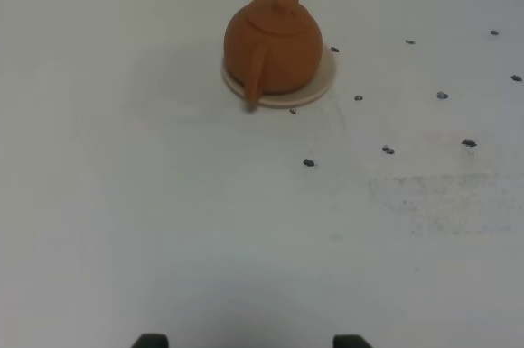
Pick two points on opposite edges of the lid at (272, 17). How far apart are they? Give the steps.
Actual size: about 5.2 cm
Edge pixels: (247, 17), (310, 17)
Apparent size = 310 - 247 = 63 px
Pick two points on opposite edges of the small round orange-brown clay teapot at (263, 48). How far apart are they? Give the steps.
Actual size: about 8.2 cm
Edge pixels: (225, 61), (319, 30)
Apparent size = sqrt((319 - 225)^2 + (61 - 30)^2) = 99 px
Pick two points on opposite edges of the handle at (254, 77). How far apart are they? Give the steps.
Actual size: about 4.7 cm
Edge pixels: (250, 104), (259, 45)
Apparent size = sqrt((259 - 250)^2 + (104 - 45)^2) = 60 px
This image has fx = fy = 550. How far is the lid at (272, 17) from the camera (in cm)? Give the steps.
Distance from the camera = focal length * actual size / apparent size = 550 * 5.2 / 63 = 45.4 cm
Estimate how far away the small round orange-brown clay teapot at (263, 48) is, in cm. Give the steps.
Distance from the camera = focal length * actual size / apparent size = 550 * 8.2 / 99 = 45.6 cm
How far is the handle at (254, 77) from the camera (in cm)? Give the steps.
Distance from the camera = focal length * actual size / apparent size = 550 * 4.7 / 60 = 43.1 cm
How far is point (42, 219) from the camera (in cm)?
38.8
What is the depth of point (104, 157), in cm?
43.1
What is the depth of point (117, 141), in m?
0.444
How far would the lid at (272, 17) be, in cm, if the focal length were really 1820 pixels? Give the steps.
Distance from the camera = focal length * actual size / apparent size = 1820 * 5.2 / 63 = 150.2 cm
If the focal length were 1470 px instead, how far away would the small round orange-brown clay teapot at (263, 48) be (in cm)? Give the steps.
Distance from the camera = focal length * actual size / apparent size = 1470 * 8.2 / 99 = 121.8 cm
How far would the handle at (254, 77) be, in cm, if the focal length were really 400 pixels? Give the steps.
Distance from the camera = focal length * actual size / apparent size = 400 * 4.7 / 60 = 31.3 cm
